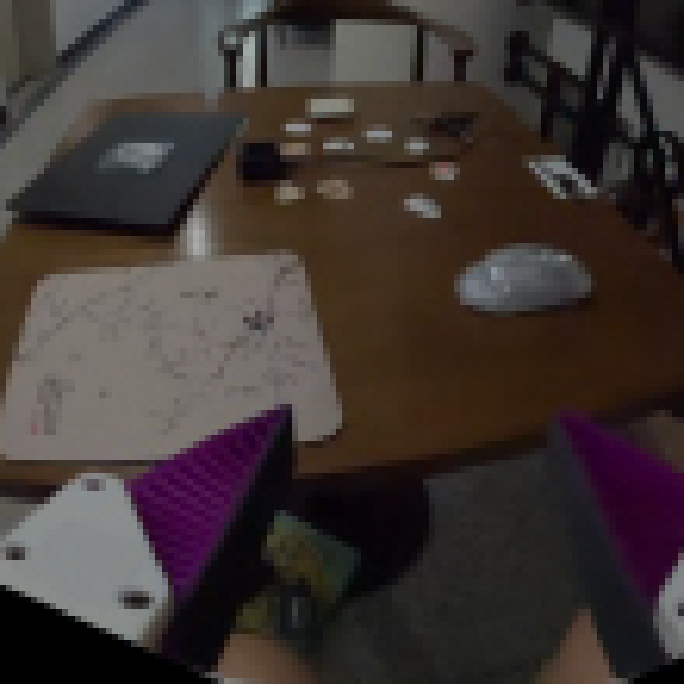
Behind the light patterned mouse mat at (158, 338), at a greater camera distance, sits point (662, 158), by 60.8 cm.
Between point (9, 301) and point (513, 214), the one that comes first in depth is point (9, 301).
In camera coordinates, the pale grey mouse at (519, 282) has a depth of 44.7 cm.
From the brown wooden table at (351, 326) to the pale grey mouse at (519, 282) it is 14.8 cm.
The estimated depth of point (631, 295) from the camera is 46.5 cm.
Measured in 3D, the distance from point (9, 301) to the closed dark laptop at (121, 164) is 25.0 cm.
